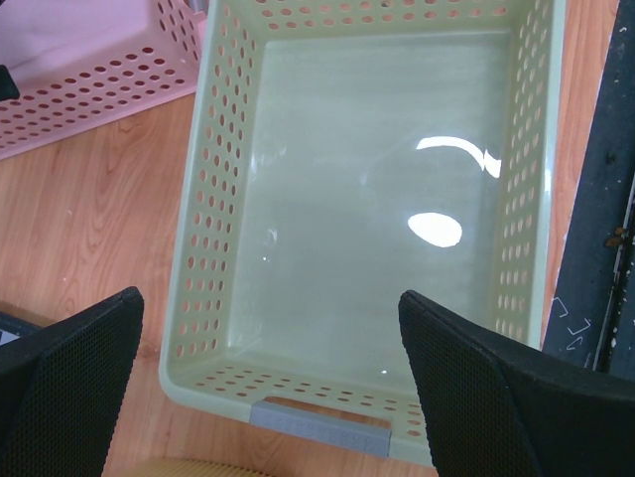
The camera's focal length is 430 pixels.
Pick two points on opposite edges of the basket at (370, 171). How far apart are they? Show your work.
True size ≈ 20.9 cm
Opposite edges: (183, 191), (546, 239)
Apparent size = √((546 − 183)² + (239 − 191)²) = 366 px
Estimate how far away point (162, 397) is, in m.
0.360
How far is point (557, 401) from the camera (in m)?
0.067
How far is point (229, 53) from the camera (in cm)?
31.0
